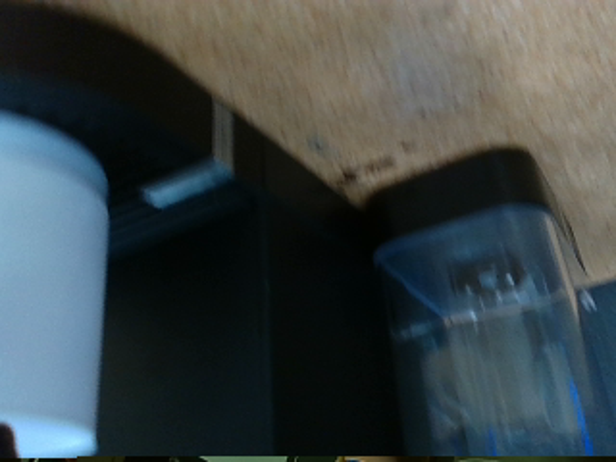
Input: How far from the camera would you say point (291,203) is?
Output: Looks like 0.220m.
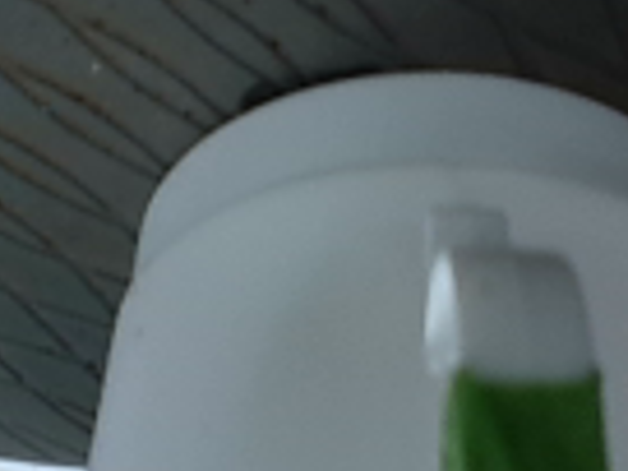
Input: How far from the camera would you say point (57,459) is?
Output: Looks like 0.197m.
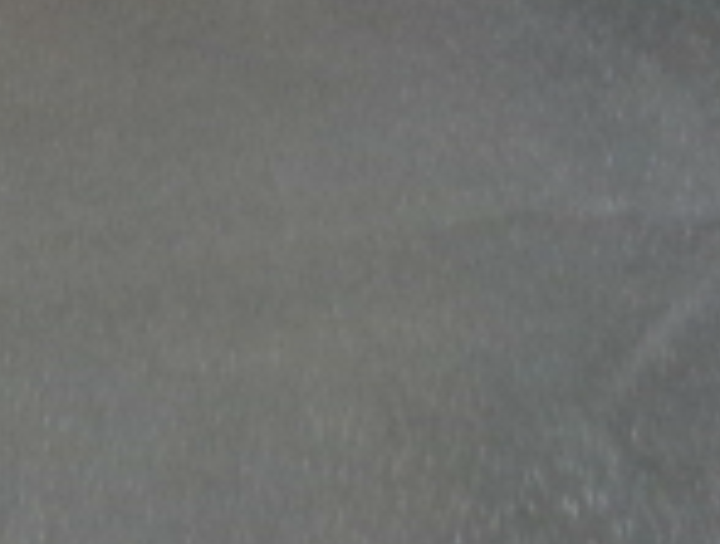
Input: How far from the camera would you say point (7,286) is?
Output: Looks like 0.292m.
